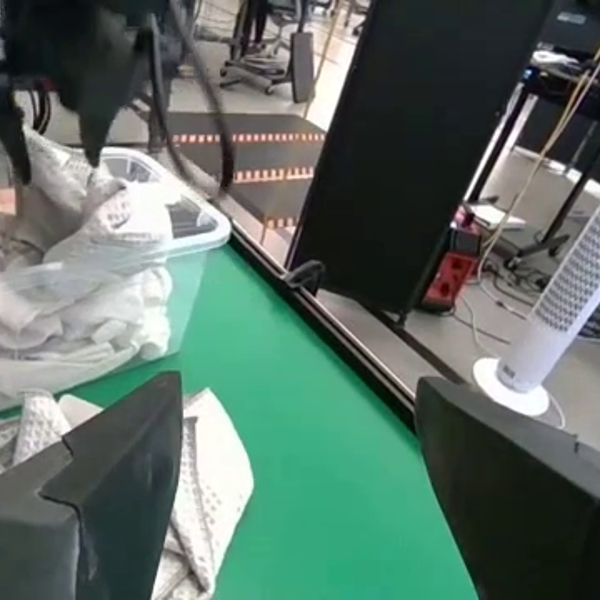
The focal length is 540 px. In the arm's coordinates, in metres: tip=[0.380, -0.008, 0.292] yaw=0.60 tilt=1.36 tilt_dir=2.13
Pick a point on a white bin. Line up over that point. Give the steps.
White bin: at (55, 275)
Where the gripper would land: below the picture
Error right in the picture ≈ -0.128 m
Error up in the picture ≈ 0.254 m
Picture right, in the arm's axes = (cos(yaw), sin(yaw)) = (cos(0.60), sin(0.60)) = (0.825, 0.565)
Picture up, in the arm's axes = (-sin(yaw), cos(yaw)) = (-0.565, 0.825)
Move = error right × picture right + error up × picture up = -0.128 × (0.825, 0.565) + 0.254 × (-0.565, 0.825) = (-0.249, 0.137) m
Goal = tip + move = (0.380, -0.008) + (-0.249, 0.137) = (0.131, 0.129) m
Length of the move = √((-0.249)² + 0.137²) = 0.284 m
Lined up to begin with (within 0.02 m)? 0.284 ≥ 0.02, so no
